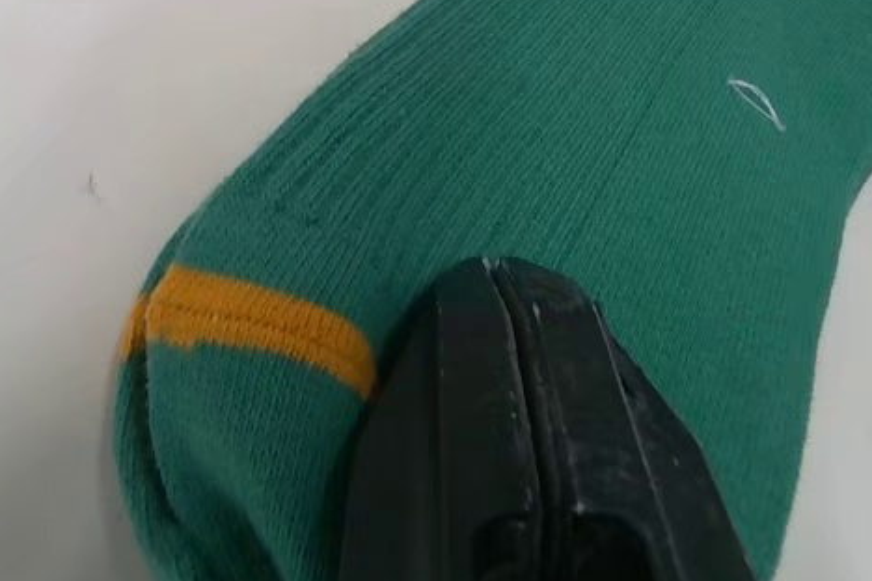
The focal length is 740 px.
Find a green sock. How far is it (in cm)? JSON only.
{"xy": [649, 99], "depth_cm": 11.9}
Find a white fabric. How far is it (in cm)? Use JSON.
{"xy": [133, 30], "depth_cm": 11.8}
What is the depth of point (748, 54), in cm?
13.3
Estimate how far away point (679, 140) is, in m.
0.117
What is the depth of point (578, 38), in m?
0.121
